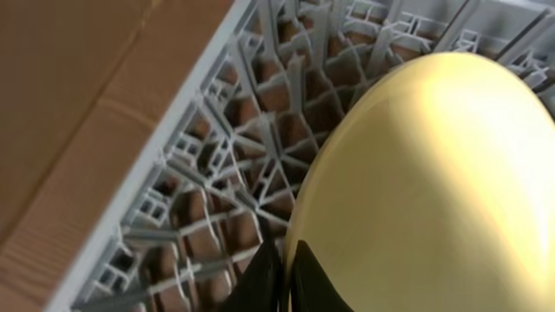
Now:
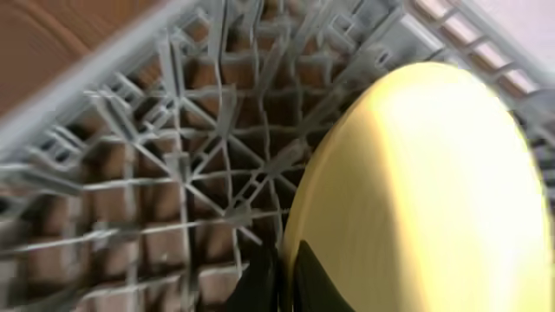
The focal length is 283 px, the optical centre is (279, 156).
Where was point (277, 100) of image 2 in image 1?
[318, 108]
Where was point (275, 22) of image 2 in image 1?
[292, 37]
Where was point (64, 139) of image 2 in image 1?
[155, 198]
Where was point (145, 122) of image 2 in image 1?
[209, 166]
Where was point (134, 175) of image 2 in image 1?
[210, 213]
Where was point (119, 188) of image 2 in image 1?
[205, 227]
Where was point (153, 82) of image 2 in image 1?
[208, 130]
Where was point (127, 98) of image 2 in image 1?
[190, 150]
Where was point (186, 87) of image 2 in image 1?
[233, 125]
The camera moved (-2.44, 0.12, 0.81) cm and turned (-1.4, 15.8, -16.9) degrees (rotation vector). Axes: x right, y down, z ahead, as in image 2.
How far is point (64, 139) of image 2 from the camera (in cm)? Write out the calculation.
Same point in image 1: (155, 198)
Lens distortion: small
Corrected for the turn = (155, 198) rotated by (1.4, -15.8, 16.9) degrees = (40, 140)
Parallax in x = 40 - 64 = -24 px
Pixels from centre = 40 - 279 = -239 px
Depth = (focal length * move right - pixels from centre * move ahead) / parallax = (283 * (-2.44) - (-239) * 0.81) / (-24) = (-690.52 - (-193.59)) / (-24) = -496.93 / (-24) = 20.7 cm
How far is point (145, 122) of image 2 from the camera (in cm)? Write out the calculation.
Same point in image 1: (209, 166)
Lens distortion: small
Corrected for the turn = (209, 166) rotated by (1.4, -15.8, 16.9) degrees = (120, 124)
Parallax in x = 120 - 145 = -25 px
Pixels from centre = 120 - 279 = -159 px
Depth = (focal length * move right - pixels from centre * move ahead) / parallax = (283 * (-2.44) - (-159) * 0.81) / (-25) = (-690.52 - (-128.79)) / (-25) = -561.73 / (-25) = 22.5 cm
